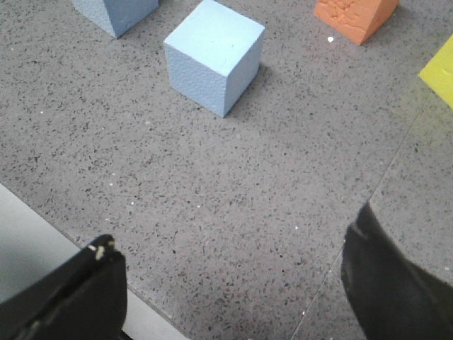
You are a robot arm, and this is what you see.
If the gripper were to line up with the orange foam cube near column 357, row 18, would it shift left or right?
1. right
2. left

1

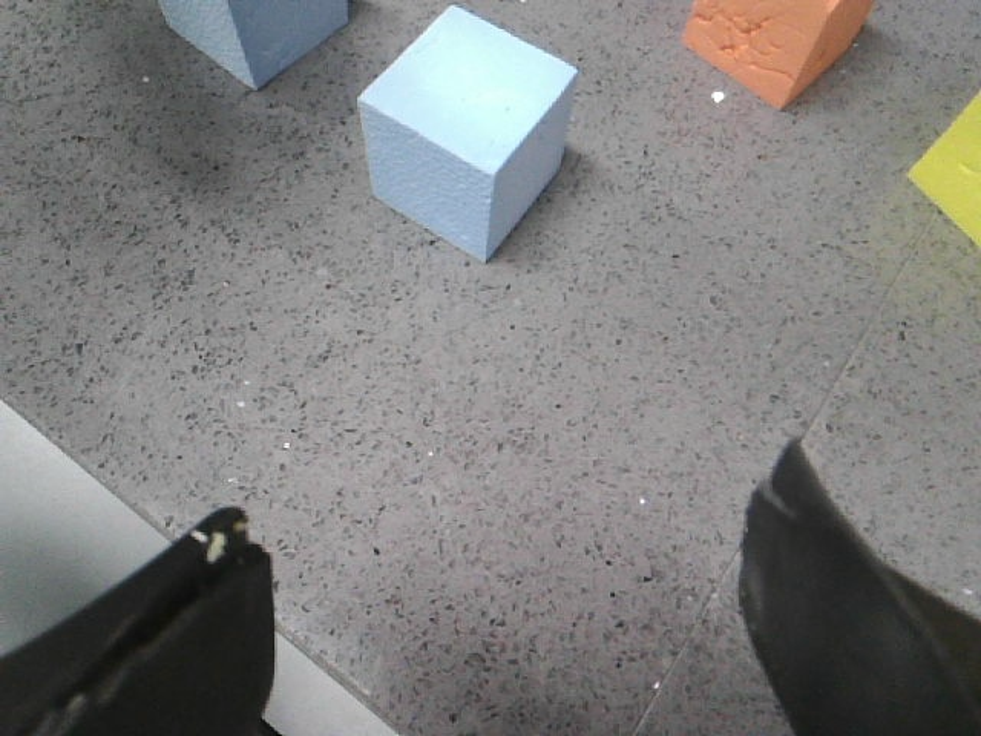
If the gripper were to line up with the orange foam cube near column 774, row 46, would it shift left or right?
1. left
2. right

2

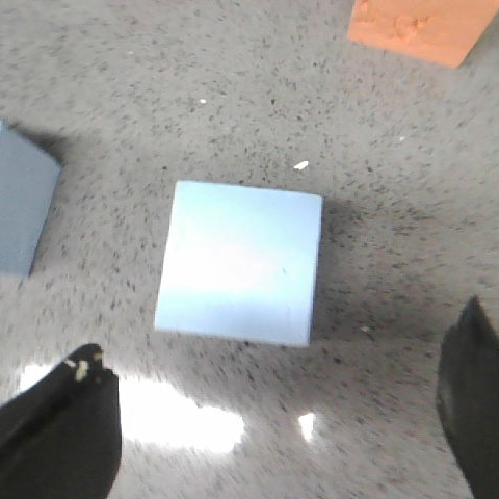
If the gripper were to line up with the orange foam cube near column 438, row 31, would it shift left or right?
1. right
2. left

1

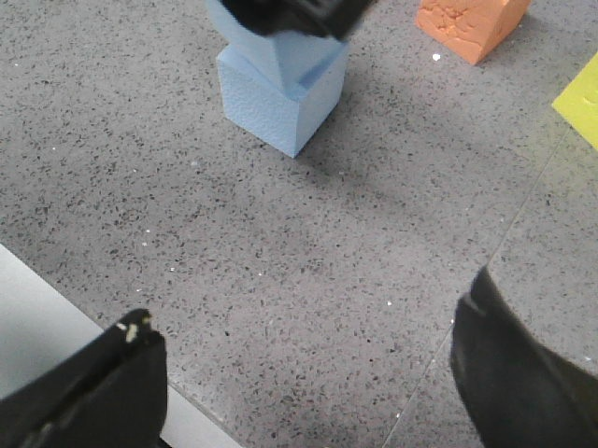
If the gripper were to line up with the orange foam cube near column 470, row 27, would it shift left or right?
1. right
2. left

1

